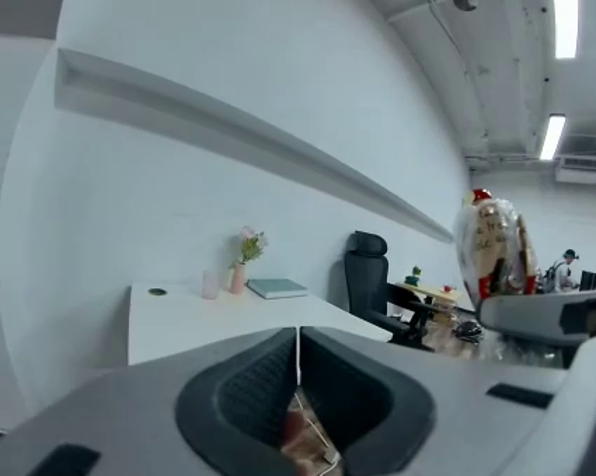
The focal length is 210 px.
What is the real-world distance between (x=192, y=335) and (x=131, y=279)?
0.425 metres

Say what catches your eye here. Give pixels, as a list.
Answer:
- umbrella (497, 252)

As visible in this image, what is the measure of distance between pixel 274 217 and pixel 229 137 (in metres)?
0.442

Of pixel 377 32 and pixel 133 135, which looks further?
pixel 377 32

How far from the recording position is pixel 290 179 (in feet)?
3.582

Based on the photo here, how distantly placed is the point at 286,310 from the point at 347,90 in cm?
123.0

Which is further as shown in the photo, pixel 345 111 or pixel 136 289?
pixel 345 111

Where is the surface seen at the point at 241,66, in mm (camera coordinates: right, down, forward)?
(-222, -678, 667)

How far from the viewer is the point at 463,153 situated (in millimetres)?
3366

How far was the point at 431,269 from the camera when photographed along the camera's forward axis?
2912 mm

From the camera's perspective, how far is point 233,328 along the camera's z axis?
1.933 ft

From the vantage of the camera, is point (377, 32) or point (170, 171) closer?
point (170, 171)

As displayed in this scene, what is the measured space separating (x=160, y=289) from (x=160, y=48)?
0.867 m

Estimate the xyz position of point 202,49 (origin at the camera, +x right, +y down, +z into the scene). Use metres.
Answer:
(-0.350, -0.684, 0.559)

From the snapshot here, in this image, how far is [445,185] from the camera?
2495mm

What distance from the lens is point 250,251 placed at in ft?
2.883

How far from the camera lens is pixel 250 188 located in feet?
3.133

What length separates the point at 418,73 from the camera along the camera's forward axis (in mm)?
1743
